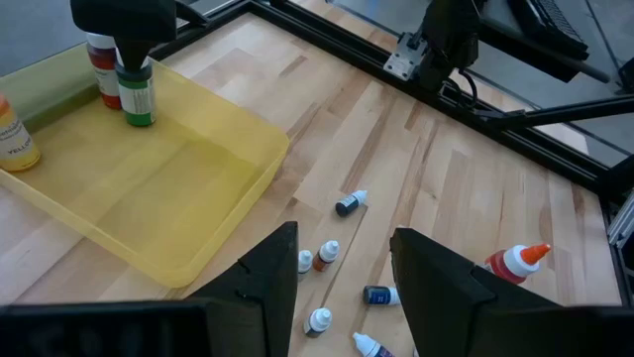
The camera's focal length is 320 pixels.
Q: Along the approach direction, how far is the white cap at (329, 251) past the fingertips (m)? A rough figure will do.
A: 0.17 meters
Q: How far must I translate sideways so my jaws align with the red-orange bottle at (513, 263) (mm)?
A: 172 millimeters to the right
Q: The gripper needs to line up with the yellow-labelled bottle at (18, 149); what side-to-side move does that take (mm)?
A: 292 millimeters to the left
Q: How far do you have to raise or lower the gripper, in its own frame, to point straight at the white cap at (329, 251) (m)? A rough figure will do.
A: 0.12 meters down
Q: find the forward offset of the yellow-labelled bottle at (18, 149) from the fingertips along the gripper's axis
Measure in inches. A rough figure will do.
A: 8 inches
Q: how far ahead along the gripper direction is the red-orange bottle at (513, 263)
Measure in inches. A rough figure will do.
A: 6 inches
